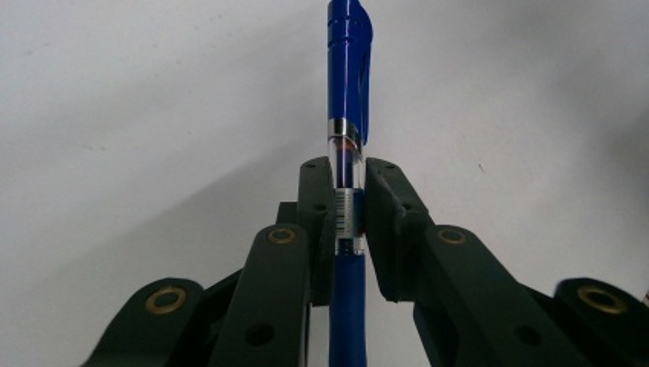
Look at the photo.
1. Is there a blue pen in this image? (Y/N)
Y
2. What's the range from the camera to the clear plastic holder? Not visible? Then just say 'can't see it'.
can't see it
